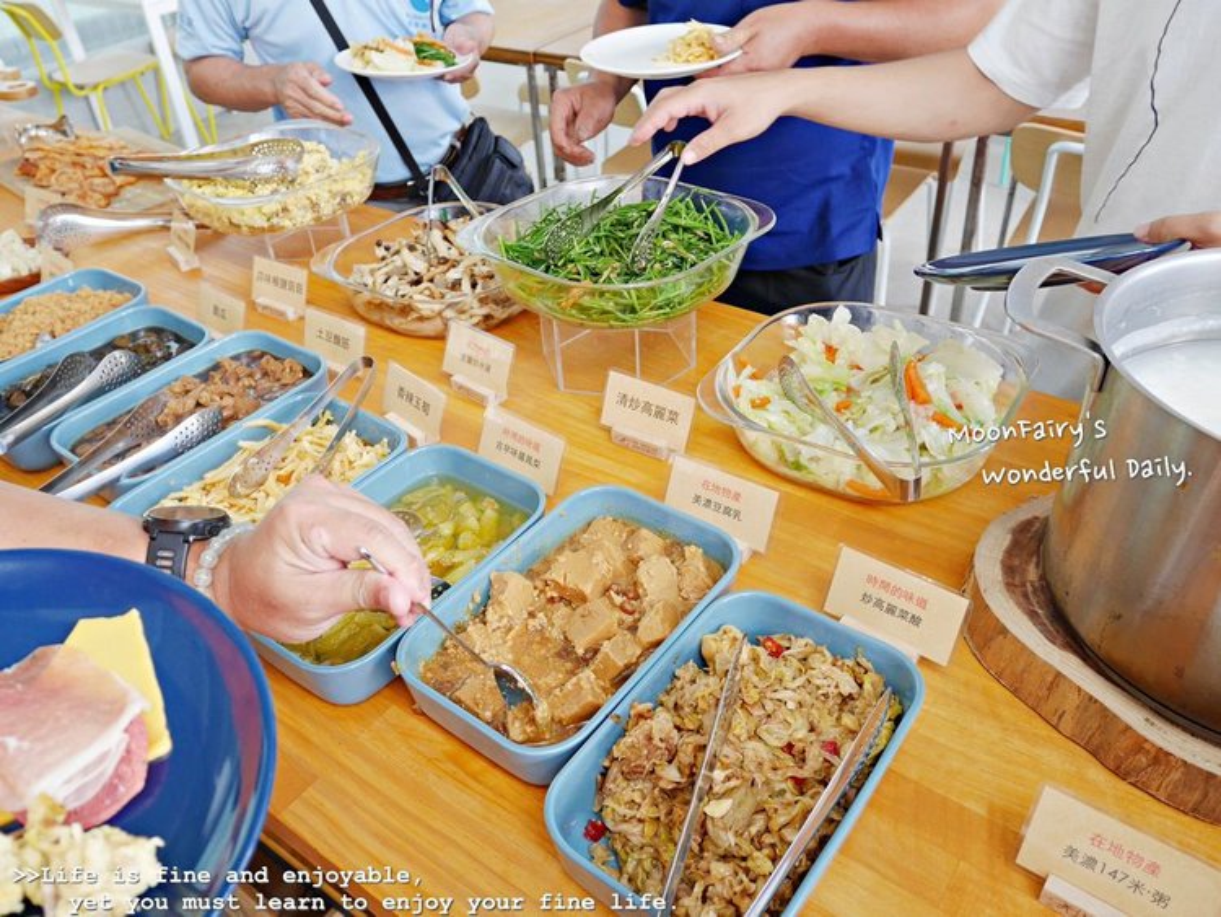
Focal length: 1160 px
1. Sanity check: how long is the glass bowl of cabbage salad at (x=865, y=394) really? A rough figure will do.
29 cm
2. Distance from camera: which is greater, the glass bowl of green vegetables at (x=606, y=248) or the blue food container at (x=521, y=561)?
the glass bowl of green vegetables
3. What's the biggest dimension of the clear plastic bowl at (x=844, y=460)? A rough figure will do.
29 cm
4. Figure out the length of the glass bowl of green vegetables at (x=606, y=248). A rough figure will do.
31 cm
